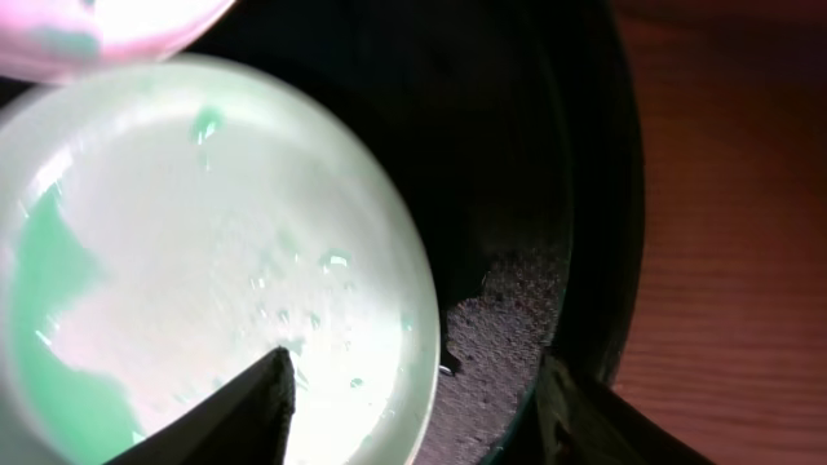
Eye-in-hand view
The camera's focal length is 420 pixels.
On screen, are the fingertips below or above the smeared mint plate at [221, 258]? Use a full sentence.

The fingertips appear below the smeared mint plate at [221, 258] in the image.

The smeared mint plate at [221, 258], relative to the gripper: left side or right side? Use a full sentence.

To center on the smeared mint plate at [221, 258], the arm must translate left.

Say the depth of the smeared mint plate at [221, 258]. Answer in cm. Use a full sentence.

Looking through the camera, the smeared mint plate at [221, 258] is about 15.9 cm away.

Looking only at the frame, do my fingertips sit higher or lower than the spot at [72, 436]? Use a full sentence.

In the frame, the fingertips appear higher than the spot at [72, 436].

